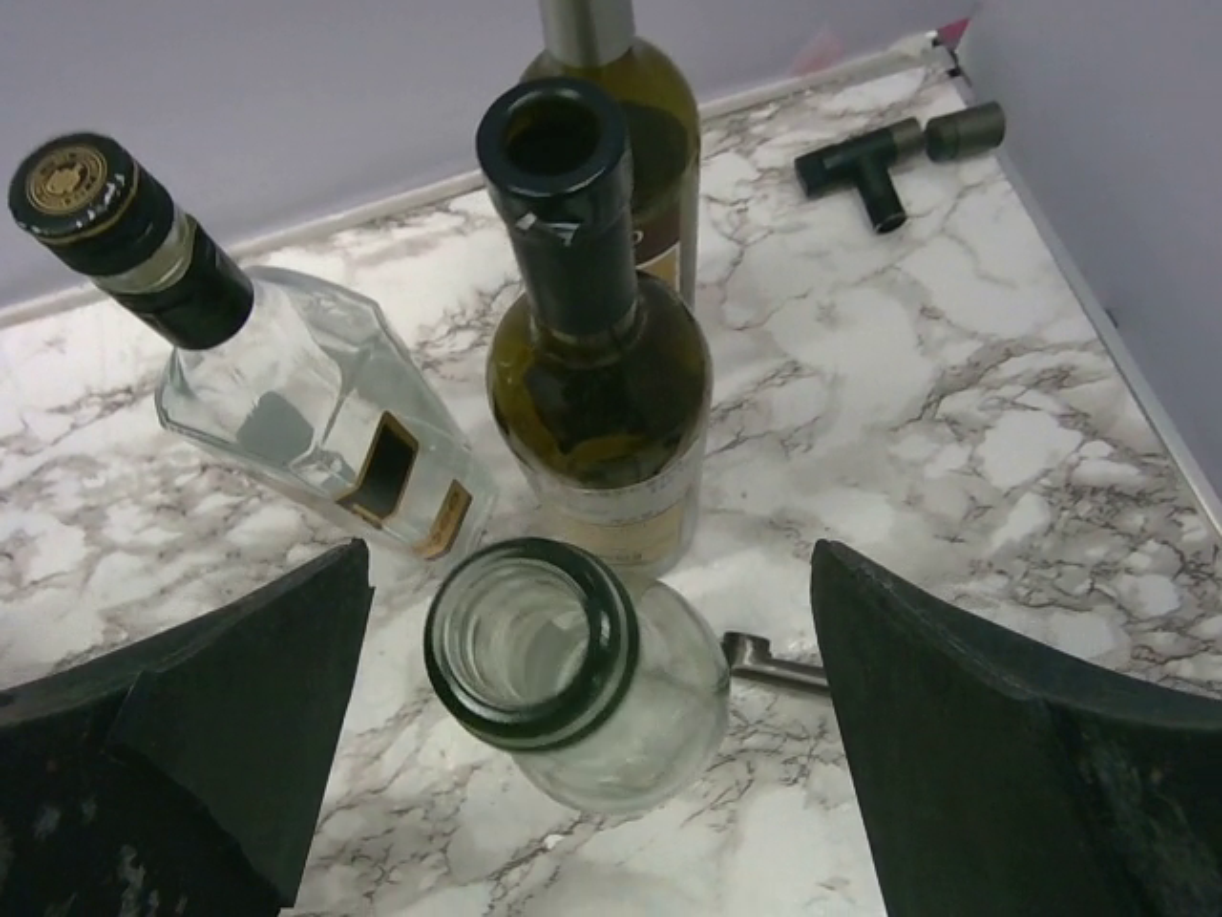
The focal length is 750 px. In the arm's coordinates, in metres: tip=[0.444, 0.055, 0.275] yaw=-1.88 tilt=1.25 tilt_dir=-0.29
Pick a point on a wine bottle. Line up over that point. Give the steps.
Wine bottle: at (592, 42)
Spot straight below the gripper: (651, 684)
Error right in the picture ≈ -0.001 m
Error up in the picture ≈ 0.169 m
Picture right, in the arm's axes = (cos(yaw), sin(yaw)) = (cos(-1.88), sin(-1.88)) = (-0.304, -0.953)
Picture up, in the arm's axes = (-sin(yaw), cos(yaw)) = (0.953, -0.304)
Move = error right × picture right + error up × picture up = -0.001 × (-0.304, -0.953) + 0.169 × (0.953, -0.304) = (0.161, -0.050) m
Target = tip + move = (0.444, 0.055) + (0.161, -0.050) = (0.605, 0.005) m
Length of the move = √(0.161² + (-0.050)²) = 0.169 m
Already lined up (within 0.02 m)? 0.169 ≥ 0.02, so no
